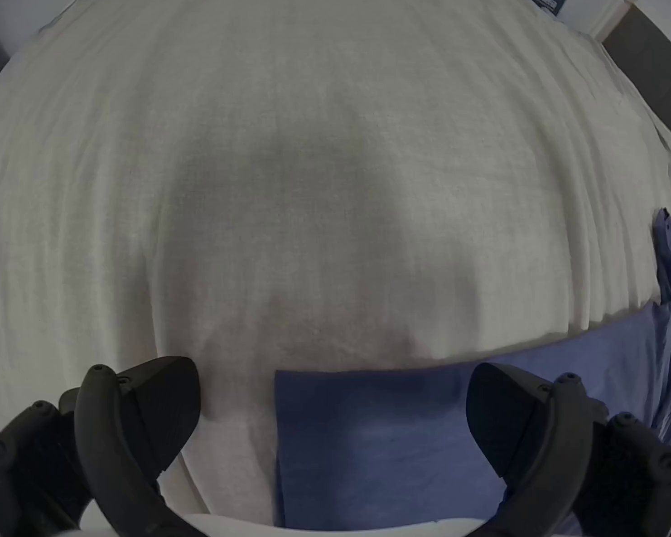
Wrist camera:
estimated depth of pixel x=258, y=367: 9.6 centimetres
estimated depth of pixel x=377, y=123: 12.1 centimetres
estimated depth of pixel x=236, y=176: 10.8 centimetres
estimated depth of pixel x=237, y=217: 10.5 centimetres
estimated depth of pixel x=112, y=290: 9.3 centimetres
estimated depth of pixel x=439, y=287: 10.9 centimetres
